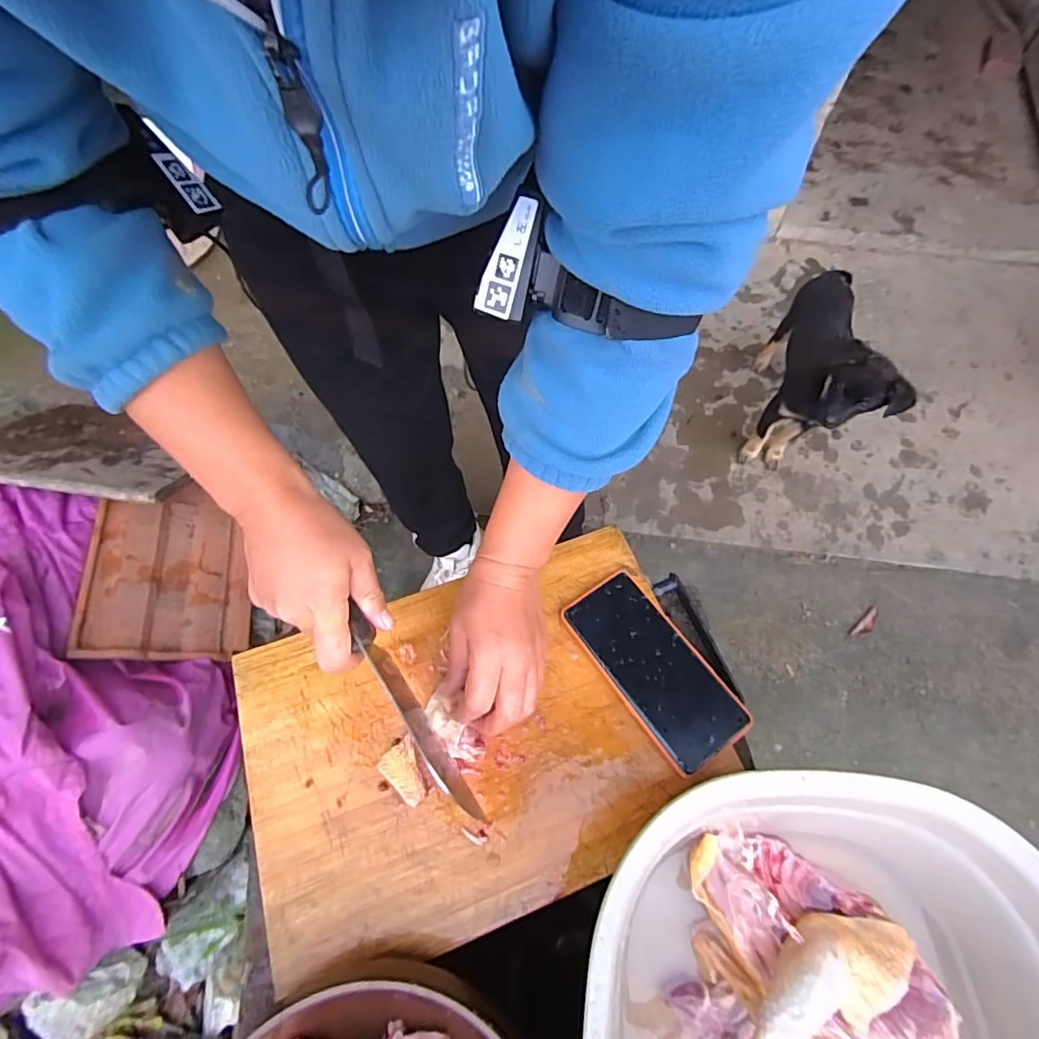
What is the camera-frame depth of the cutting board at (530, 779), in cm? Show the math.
Edges: (264, 920), (737, 754)
True span across the line of sight ≈ 39.8 cm
Span in the image = √((737 − 264)² + (920 − 754)²) = 501 px
Focal length ≈ 540 px
Depth = focal length × true span ÷ span in the image = 540 × 39.8 ÷ 501 = 42.9 cm
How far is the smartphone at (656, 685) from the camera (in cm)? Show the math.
Edges: (590, 590), (722, 750)
True span across the line of sight ≈ 17.2 cm
Span in the image = √((722 − 590)² + (750 − 590)²) = 207 px
Depth = focal length × true span ÷ span in the image = 540 × 17.2 ÷ 207 = 44.9 cm
